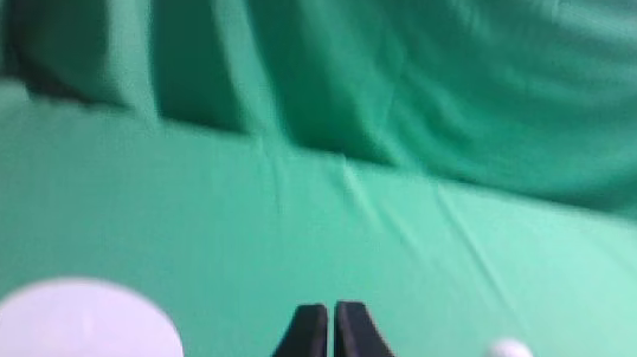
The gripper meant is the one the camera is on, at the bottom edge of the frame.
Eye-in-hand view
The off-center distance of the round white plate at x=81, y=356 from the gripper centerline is 5.8 inches to the left.
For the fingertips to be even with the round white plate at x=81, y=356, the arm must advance 7.4 inches.
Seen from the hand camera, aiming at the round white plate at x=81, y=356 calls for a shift down.
